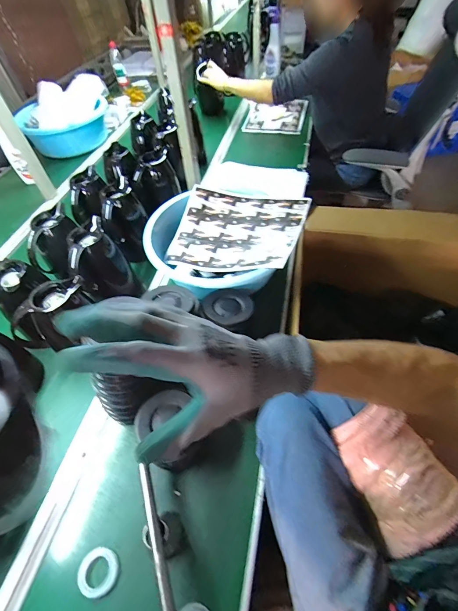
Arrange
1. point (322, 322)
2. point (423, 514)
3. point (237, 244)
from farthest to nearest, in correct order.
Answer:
1. point (322, 322)
2. point (237, 244)
3. point (423, 514)

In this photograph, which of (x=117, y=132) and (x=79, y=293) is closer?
(x=79, y=293)

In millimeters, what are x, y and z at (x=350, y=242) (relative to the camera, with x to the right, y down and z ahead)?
(389, -202, 956)

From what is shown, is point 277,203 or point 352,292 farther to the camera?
point 352,292

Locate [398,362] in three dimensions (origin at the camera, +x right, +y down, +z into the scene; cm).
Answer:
(17.1, 5.7, 30.0)

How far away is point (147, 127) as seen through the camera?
3.453ft

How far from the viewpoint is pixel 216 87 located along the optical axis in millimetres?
1340

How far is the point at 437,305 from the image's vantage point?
1.06 meters

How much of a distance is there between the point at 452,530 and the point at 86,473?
604 mm

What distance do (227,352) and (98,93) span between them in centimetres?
162.7

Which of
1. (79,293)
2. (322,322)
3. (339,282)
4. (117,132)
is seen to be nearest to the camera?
(79,293)

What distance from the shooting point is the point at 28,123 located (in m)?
1.32

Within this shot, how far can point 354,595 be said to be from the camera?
374 mm

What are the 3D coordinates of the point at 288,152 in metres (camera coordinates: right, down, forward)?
(0.255, -0.660, 1.290)

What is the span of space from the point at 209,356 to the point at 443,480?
17.25 inches

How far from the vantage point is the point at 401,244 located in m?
0.93

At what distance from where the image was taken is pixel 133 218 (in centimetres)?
82.8

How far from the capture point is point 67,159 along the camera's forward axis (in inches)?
52.53

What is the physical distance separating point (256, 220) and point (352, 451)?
1.899 ft

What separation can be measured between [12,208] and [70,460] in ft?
3.10

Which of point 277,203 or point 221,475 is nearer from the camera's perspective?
point 221,475

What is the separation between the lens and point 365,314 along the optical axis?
1164 mm
